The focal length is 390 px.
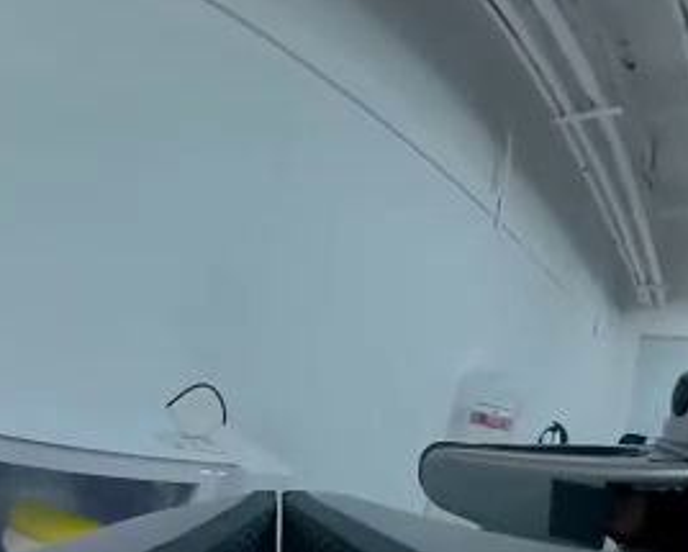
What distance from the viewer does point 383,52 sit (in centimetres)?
148.1

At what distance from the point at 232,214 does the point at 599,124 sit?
81.27 inches

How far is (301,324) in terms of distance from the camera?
45.24 inches

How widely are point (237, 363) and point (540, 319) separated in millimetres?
2006

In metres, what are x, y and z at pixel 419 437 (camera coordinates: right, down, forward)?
(0.324, 0.655, 1.523)

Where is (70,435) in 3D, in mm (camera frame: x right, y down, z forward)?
(-279, 166, 318)

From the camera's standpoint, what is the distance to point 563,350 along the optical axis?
2.596m

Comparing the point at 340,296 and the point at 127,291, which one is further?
the point at 340,296

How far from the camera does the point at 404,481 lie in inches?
57.41

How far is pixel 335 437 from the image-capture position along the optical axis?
4.006ft

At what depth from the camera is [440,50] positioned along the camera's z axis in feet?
5.828

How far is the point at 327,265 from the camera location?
1229 millimetres

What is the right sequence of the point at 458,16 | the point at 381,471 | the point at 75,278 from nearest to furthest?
the point at 75,278 < the point at 381,471 < the point at 458,16

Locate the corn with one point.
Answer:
(52, 525)

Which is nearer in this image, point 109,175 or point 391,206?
point 109,175

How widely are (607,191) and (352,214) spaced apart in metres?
1.892

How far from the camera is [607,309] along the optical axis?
323.5cm

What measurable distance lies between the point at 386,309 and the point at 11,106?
127.0cm
